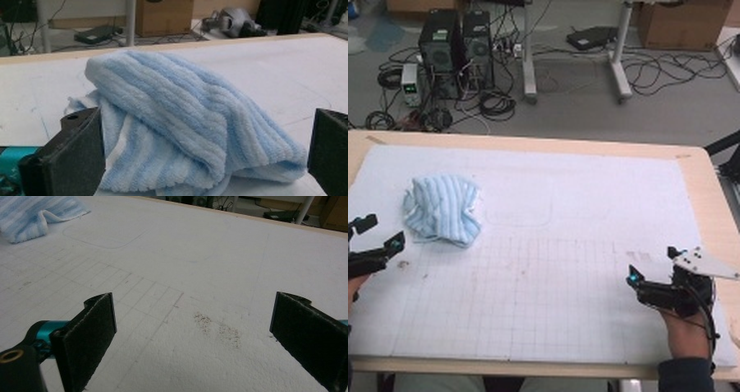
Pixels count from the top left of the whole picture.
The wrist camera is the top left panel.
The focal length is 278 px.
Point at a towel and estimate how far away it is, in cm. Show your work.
Location: (190, 136)
Endpoints: (155, 190), (218, 75)
Size in the image = sqrt((218 - 155)^2 + (190 - 75)^2) = 131 px
True size: about 9.3 cm
Distance = focal length * true size / size in the image = 278 * 9.3 / 131 = 19.7 cm
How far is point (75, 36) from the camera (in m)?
2.196
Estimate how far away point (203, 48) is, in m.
0.474
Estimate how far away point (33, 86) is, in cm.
30.4
